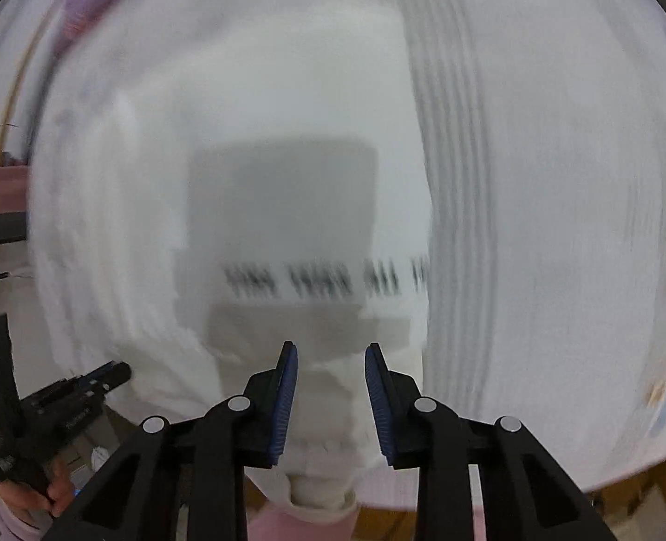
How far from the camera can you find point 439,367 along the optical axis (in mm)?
174

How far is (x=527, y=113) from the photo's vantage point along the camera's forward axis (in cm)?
13.3

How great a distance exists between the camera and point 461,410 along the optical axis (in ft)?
0.53

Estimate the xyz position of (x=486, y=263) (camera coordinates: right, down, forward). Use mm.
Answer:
(95, -5, 160)

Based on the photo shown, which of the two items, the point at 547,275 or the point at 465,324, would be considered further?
the point at 465,324

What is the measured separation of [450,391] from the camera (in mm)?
167

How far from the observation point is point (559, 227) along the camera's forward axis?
0.13m

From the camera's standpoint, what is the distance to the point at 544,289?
135 millimetres

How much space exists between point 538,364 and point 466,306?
2.46 inches

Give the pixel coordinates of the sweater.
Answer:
[282,200]

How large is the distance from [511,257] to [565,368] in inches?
3.22

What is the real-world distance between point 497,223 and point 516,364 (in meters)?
0.09

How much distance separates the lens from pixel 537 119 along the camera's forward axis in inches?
5.17

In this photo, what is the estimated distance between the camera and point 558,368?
0.13m

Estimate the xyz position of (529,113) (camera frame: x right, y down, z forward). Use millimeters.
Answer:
(127, -103, 132)
